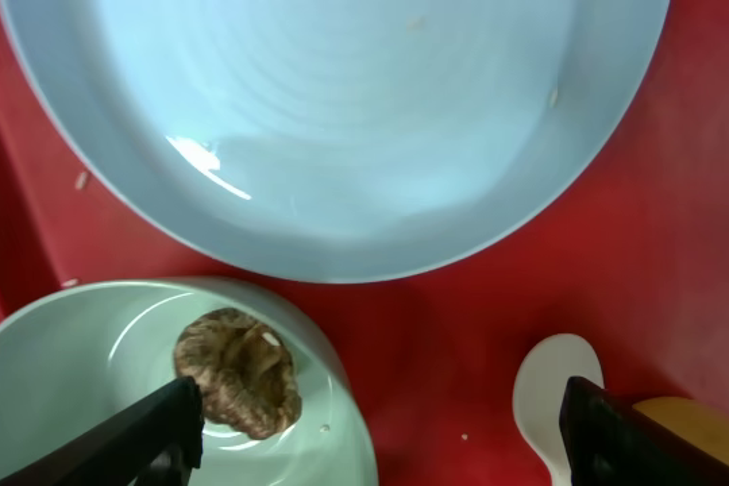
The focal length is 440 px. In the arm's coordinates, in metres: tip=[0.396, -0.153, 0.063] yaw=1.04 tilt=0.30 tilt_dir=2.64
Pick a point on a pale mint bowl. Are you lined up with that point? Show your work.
Pale mint bowl: at (74, 358)
Going straight down, the gripper lands at: (384, 308)
Error right in the image ≈ -0.106 m
Error up in the image ≈ -0.016 m
Image right, in the arm's axes = (cos(yaw), sin(yaw)) = (cos(1.04), sin(1.04)) = (0.506, 0.862)
Image up, in the arm's axes = (-sin(yaw), cos(yaw)) = (-0.862, 0.506)
Move = error right · image right + error up · image up = -0.106 · (0.506, 0.862) + (-0.016) · (-0.862, 0.506) = (-0.040, -0.099) m
Goal = tip + move = (0.396, -0.153) + (-0.040, -0.099) = (0.356, -0.252) m
Distance to move = √((-0.040)² + (-0.099)²) = 0.107 m
Lined up (within 0.02 m)? 0.107 ≥ 0.02, so no
